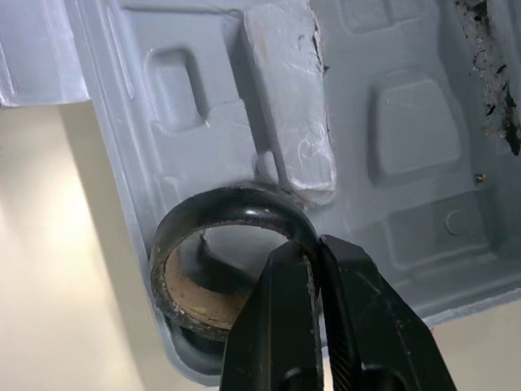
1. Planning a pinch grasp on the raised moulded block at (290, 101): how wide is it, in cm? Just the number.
1.6
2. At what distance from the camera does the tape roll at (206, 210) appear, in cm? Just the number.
8.2
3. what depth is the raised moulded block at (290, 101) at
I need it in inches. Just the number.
4.2
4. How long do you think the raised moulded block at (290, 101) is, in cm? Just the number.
5.8
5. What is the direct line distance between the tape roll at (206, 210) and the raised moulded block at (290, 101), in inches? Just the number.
1.7
